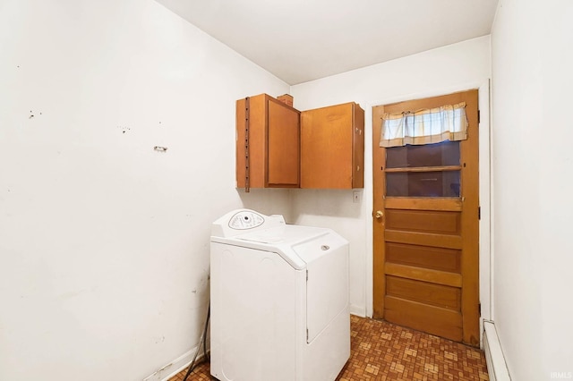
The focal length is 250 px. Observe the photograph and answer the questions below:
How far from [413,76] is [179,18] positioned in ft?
6.66

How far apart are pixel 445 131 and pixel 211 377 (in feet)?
8.73

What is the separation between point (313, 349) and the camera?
1442 mm

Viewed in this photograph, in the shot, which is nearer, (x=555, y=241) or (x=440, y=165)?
(x=555, y=241)

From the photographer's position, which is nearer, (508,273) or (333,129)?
(508,273)

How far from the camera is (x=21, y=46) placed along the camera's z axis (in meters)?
1.17

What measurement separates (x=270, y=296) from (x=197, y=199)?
94cm

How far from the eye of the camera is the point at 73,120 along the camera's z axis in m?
1.32

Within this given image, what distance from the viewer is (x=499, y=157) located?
1758mm

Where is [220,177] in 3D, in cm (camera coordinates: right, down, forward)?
(-56, -11, 215)

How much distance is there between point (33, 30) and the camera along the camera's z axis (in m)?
1.20

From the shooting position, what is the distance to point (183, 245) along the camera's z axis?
1851mm

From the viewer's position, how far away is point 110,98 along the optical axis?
4.80ft

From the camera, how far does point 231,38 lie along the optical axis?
6.89 ft

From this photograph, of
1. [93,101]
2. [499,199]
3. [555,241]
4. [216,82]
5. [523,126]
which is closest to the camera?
[555,241]

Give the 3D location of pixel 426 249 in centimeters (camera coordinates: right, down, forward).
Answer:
(127, 53, 230)

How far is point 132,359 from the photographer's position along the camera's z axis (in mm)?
1538

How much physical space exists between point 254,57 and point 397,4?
4.16 feet

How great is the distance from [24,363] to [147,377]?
67 centimetres

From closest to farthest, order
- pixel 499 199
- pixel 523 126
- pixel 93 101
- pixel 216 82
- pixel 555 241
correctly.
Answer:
pixel 555 241
pixel 523 126
pixel 93 101
pixel 499 199
pixel 216 82

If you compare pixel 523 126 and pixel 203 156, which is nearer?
pixel 523 126

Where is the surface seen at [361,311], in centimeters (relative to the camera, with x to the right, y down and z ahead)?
(76, 124, 259)

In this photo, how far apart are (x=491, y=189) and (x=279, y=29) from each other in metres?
2.10
